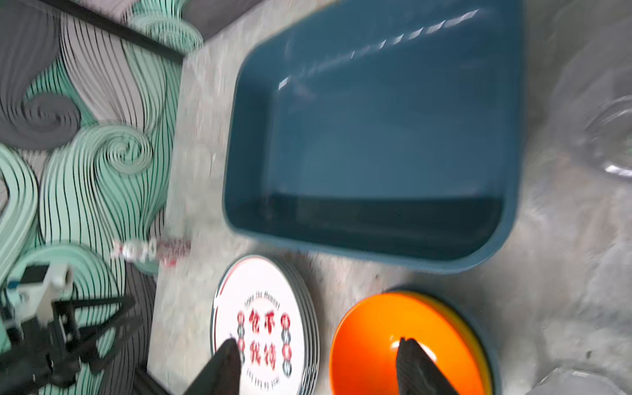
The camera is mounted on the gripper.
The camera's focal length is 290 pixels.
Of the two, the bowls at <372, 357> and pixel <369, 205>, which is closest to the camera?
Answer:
bowls at <372, 357>
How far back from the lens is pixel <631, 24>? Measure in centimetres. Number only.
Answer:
21.1
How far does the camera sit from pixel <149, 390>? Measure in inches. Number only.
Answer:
25.9
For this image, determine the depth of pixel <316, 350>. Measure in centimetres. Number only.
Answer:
34.7
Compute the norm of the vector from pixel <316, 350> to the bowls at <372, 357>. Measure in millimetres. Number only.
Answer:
108
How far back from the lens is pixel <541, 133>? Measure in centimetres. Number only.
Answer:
24.0
